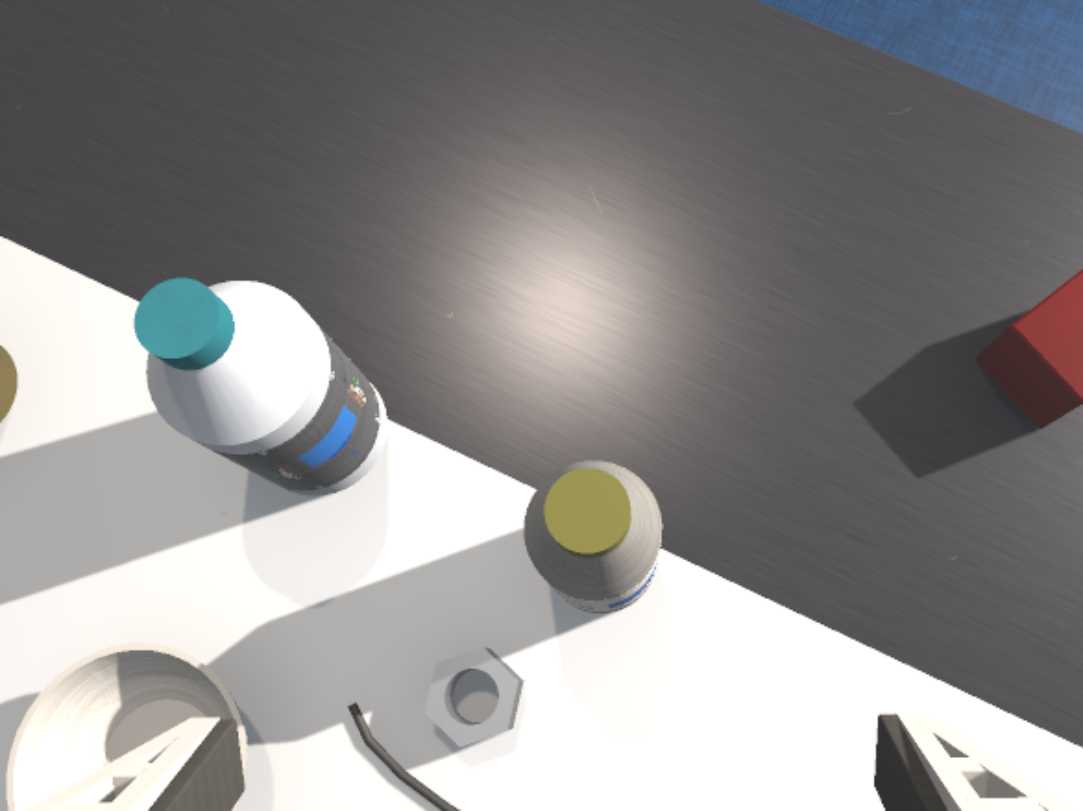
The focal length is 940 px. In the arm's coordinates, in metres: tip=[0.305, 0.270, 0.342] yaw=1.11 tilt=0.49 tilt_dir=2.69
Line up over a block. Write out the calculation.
Block: pixel (1065, 350)
Where the gripper would land: (612, 696)
Gap right in the image ≈ 0.210 m
Gap up in the image ≈ 0.151 m
Image right, in the arm's axes = (cos(yaw), sin(yaw)) = (cos(1.11), sin(1.11)) = (0.445, 0.896)
Image up, in the arm's axes = (-sin(yaw), cos(yaw)) = (-0.896, 0.445)
Move = gap right * image right + gap up * image up = 0.210 * (0.445, 0.896) + 0.151 * (-0.896, 0.445) = (-0.042, 0.255) m
Goal = tip + move = (0.305, 0.270) + (-0.042, 0.255) = (0.263, 0.525) m
Distance to move = sqrt((-0.042)^2 + 0.255^2) = 0.258 m
Lined up before moving (within 0.02 m)? 0.258 >= 0.02, so no
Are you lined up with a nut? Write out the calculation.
Nut: pixel (446, 708)
Where the gripper would land: (612, 696)
Gap right in the image ≈ -0.074 m
Gap up in the image ≈ -0.003 m
Image right, in the arm's axes = (cos(yaw), sin(yaw)) = (cos(1.11), sin(1.11)) = (0.445, 0.896)
Image up, in the arm's axes = (-sin(yaw), cos(yaw)) = (-0.896, 0.445)
Move = gap right * image right + gap up * image up = -0.074 * (0.445, 0.896) + (-0.003) * (-0.896, 0.445) = (-0.030, -0.068) m
Goal = tip + move = (0.305, 0.270) + (-0.030, -0.068) = (0.275, 0.202) m
Distance to move = sqrt((-0.030)^2 + (-0.068)^2) = 0.074 m
Lined up (within 0.02 m)? 0.074 >= 0.02, so no
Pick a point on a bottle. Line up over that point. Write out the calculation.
Bottle: pixel (592, 532)
Where the gripper would land: (612, 696)
Gap right in the image ≈ -0.003 m
Gap up in the image ≈ 0.058 m
Image right, in the arm's axes = (cos(yaw), sin(yaw)) = (cos(1.11), sin(1.11)) = (0.445, 0.896)
Image up, in the arm's axes = (-sin(yaw), cos(yaw)) = (-0.896, 0.445)
Move = gap right * image right + gap up * image up = -0.003 * (0.445, 0.896) + 0.058 * (-0.896, 0.445) = (-0.053, 0.023) m
Goal = tip + move = (0.305, 0.270) + (-0.053, 0.023) = (0.252, 0.293) m
Distance to move = sqrt((-0.053)^2 + 0.023^2) = 0.058 m
Lined up before moving (within 0.02 m)? 0.058 >= 0.02, so no
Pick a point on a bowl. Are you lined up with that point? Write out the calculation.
Bowl: pixel (111, 717)
Where the gripper would land: (612, 696)
Gap right in the image ≈ -0.233 m
Gap up in the image ≈ -0.006 m
Image right, in the arm's axes = (cos(yaw), sin(yaw)) = (cos(1.11), sin(1.11)) = (0.445, 0.896)
Image up, in the arm's axes = (-sin(yaw), cos(yaw)) = (-0.896, 0.445)
Move = gap right * image right + gap up * image up = -0.233 * (0.445, 0.896) + (-0.006) * (-0.896, 0.445) = (-0.098, -0.211) m
Goal = tip + move = (0.305, 0.270) + (-0.098, -0.211) = (0.207, 0.059) m
Distance to move = sqrt((-0.098)^2 + (-0.211)^2) = 0.233 m
Lined up (within 0.02 m)? 0.233 >= 0.02, so no
